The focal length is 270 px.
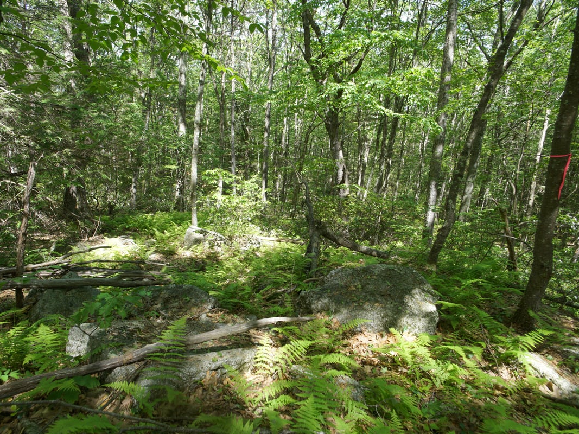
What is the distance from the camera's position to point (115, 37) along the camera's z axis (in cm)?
212

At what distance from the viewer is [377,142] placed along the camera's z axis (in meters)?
16.8

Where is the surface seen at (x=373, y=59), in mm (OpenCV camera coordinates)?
(4491, -8401, 14257)

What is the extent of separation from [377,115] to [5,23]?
16980mm

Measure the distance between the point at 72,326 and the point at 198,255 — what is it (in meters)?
5.69

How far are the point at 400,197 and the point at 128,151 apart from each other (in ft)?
37.8

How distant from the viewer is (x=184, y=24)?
2281mm

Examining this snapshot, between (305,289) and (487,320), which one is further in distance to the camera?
(305,289)

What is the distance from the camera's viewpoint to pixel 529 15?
50.7 ft

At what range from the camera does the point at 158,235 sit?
10.4 meters

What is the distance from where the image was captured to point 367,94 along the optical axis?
9.03m

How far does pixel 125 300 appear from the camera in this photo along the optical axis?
137 inches

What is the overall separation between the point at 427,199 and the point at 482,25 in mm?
11600

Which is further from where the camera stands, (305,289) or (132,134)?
(132,134)

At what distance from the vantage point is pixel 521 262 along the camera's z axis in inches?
338

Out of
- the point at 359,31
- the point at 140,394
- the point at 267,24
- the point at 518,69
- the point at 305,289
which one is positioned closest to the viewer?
the point at 140,394

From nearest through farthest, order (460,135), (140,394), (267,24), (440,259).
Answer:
(140,394) < (440,259) < (267,24) < (460,135)

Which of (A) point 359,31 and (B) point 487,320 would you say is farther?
(A) point 359,31

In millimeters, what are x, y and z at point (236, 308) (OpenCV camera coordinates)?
(-1029, 1775, 5115)

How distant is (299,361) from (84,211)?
10694mm

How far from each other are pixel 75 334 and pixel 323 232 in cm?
510

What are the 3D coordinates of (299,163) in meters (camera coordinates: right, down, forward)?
(0.56, -2.96, 14.56)

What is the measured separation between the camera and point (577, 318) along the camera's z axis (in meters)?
4.95
